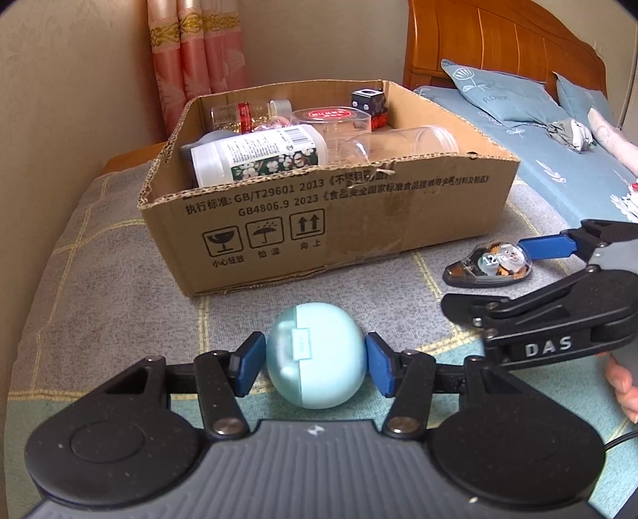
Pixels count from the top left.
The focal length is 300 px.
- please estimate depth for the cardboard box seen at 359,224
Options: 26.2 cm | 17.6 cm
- 17.6 cm
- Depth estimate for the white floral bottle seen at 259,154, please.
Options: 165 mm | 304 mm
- 165 mm
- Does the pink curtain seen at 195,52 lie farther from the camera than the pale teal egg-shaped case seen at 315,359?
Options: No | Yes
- Yes
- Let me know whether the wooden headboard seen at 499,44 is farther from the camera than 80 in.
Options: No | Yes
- No
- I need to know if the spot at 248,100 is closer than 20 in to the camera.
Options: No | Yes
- Yes
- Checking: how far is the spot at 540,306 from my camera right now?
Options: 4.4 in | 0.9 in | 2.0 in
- 4.4 in
